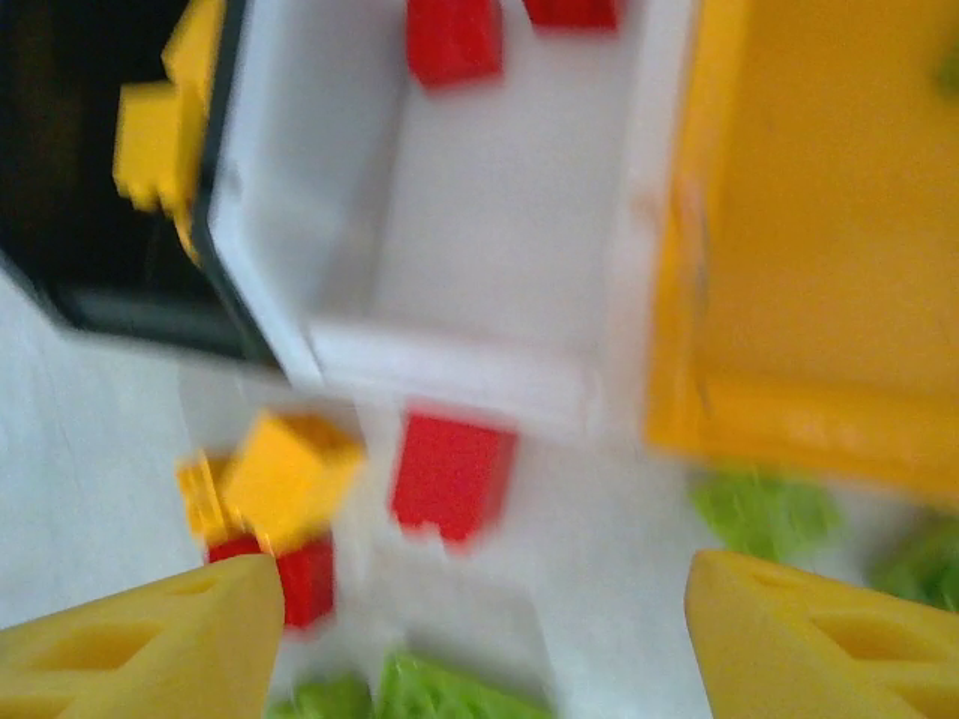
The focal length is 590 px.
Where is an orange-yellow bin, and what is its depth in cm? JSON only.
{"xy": [806, 343], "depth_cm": 18.0}
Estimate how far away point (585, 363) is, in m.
0.164
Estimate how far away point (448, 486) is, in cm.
18.8
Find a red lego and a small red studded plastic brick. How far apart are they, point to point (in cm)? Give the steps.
Red lego: pixel (454, 465), depth ~ 18.8 cm
Small red studded plastic brick: pixel (307, 569), depth ~ 22.0 cm
Gap across the image ~ 7.2 cm
Depth gap = 22.0 - 18.8 = 3.2 cm
Total distance = sqrt(gap across the image**2 + depth gap**2) = sqrt(7.2**2 + 3.2**2) = 7.9 cm
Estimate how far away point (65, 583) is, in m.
0.285
